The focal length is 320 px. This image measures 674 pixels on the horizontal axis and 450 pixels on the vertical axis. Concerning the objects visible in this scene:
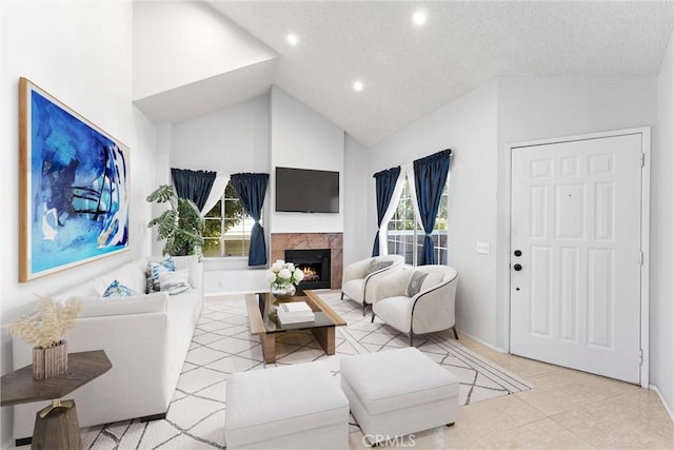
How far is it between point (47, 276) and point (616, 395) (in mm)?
4325

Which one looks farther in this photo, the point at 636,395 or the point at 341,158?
the point at 341,158

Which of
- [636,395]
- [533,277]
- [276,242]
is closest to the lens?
[636,395]

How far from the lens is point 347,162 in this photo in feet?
21.7

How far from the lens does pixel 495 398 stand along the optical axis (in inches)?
95.5

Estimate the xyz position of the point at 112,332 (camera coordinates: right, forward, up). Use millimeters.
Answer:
(-1352, 1951, -646)

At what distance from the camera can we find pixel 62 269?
2.48 m

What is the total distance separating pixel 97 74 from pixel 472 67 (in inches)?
148

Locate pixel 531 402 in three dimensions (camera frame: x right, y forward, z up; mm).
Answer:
(1427, 2383, -1299)

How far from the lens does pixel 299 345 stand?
343cm

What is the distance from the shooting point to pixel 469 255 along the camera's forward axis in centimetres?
377

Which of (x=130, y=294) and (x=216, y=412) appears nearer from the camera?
(x=216, y=412)

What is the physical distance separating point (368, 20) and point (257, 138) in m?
3.30

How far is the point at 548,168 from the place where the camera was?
120 inches

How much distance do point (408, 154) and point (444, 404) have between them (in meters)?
3.86

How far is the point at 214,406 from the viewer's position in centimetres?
232

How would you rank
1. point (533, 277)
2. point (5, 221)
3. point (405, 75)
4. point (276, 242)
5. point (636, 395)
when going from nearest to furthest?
point (5, 221), point (636, 395), point (533, 277), point (405, 75), point (276, 242)

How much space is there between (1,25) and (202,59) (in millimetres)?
2761

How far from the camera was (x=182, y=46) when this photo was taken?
4332mm

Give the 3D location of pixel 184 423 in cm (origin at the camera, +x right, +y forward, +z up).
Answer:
(-99, 212, -129)

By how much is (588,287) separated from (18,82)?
14.9 feet

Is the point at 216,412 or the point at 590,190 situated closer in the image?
the point at 216,412

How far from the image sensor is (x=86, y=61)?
296 centimetres
